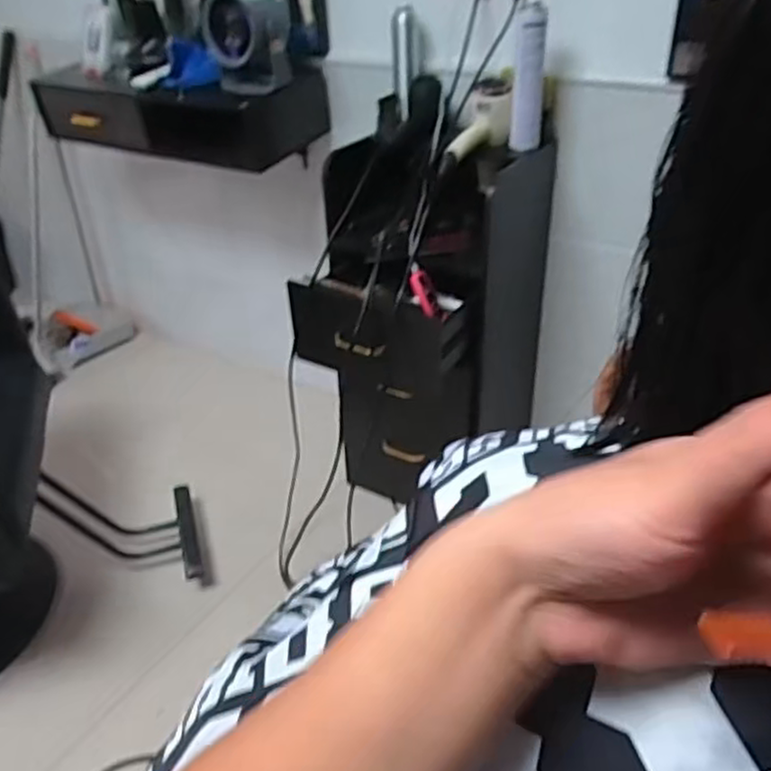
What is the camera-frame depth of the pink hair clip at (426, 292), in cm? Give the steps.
Edges: (414, 266), (436, 317)
Actual size parallel to the image plane ≈ 10.2 cm
Apparent size = √((436 − 414)² + (317 − 266)²) = 56 px
Focal length ≈ 720 px
Depth = focal length × actual size ÷ apparent size = 720 × 10.2 ÷ 56 = 131.1 cm
